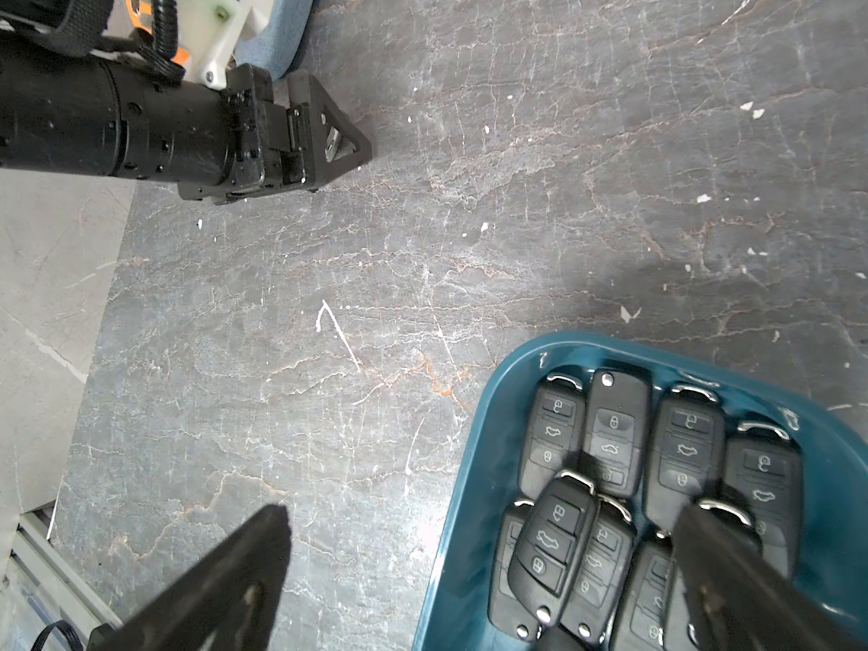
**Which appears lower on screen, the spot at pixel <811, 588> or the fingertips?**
the spot at pixel <811, 588>

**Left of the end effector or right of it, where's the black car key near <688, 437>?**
right

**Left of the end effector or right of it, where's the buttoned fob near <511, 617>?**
right

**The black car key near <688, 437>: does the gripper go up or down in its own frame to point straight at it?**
down

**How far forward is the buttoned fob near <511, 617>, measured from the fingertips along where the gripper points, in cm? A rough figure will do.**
6 centimetres

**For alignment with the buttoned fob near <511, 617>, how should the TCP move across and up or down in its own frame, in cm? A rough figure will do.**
1 centimetre right, 17 centimetres down

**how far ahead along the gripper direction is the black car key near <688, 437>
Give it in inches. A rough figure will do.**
4 inches

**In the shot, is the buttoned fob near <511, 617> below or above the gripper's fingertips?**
below

